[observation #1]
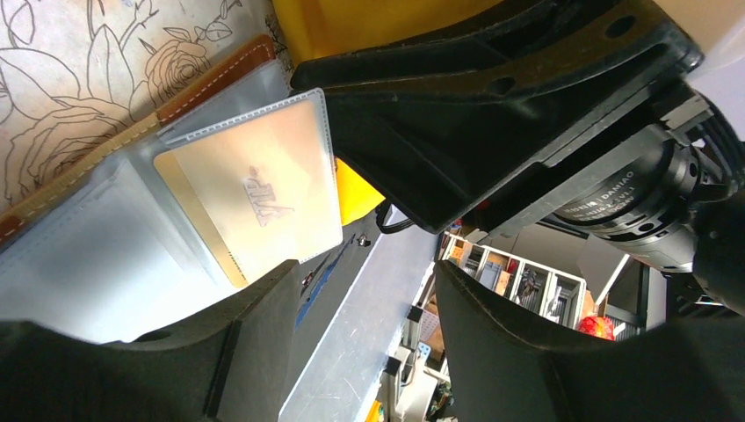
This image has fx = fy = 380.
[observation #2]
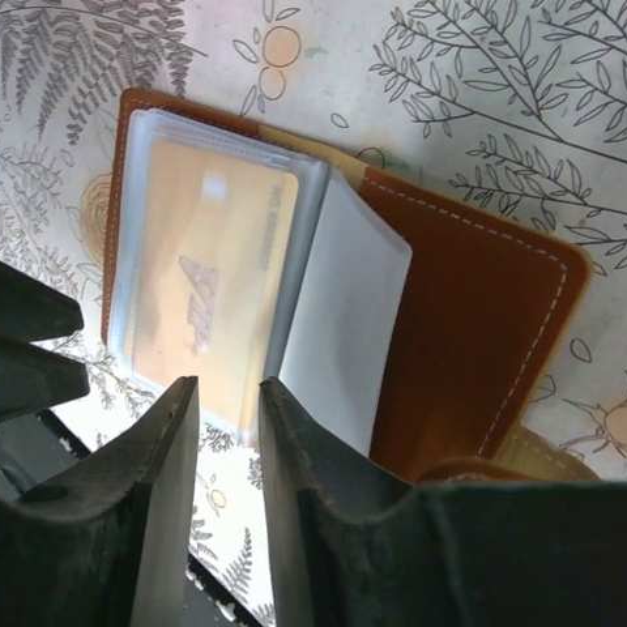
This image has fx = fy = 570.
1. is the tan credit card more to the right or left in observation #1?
left
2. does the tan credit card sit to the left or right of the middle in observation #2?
left
